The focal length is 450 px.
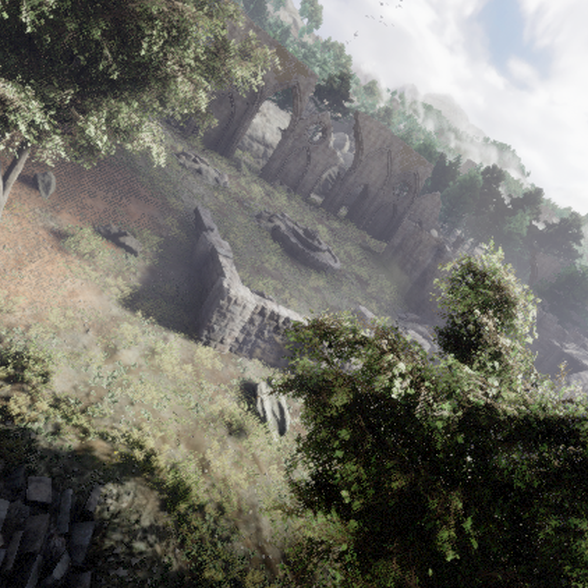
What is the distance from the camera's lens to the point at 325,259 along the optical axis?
3192 cm

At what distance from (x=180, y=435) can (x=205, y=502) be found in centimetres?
228

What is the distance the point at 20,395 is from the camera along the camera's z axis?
11410 millimetres

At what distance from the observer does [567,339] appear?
111 ft

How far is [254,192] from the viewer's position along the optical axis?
115ft

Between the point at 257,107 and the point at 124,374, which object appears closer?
the point at 124,374

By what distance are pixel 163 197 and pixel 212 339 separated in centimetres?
1088

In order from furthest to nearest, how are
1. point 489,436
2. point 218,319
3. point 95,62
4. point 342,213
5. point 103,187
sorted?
1. point 342,213
2. point 103,187
3. point 218,319
4. point 95,62
5. point 489,436

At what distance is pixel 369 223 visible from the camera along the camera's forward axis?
47439mm

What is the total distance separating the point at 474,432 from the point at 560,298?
141 feet

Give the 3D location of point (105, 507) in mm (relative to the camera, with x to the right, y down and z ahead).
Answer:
(-4176, 4799, 10234)

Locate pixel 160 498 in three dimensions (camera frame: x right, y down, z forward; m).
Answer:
(-3.20, 4.99, 11.04)

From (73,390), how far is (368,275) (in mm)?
27743

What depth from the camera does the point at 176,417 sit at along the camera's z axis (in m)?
13.5

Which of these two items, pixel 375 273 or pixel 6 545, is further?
pixel 375 273

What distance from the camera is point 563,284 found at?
4089 centimetres

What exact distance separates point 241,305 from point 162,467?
6.71 meters

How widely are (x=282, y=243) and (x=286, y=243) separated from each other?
0.31 m

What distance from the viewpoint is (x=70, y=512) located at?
30.9ft

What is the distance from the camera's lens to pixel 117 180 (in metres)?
22.7

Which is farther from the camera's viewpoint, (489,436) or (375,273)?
(375,273)

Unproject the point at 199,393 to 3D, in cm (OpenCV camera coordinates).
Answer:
(-307, 334, 1510)

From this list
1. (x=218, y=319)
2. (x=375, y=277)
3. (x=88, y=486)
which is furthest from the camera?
(x=375, y=277)
